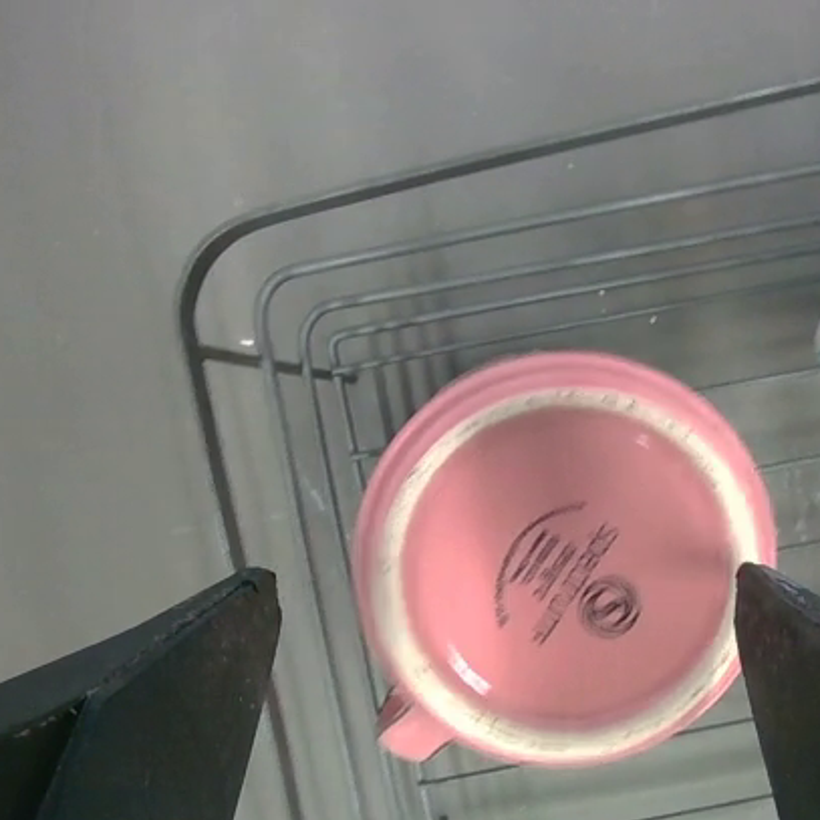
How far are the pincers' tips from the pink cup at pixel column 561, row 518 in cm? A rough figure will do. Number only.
2
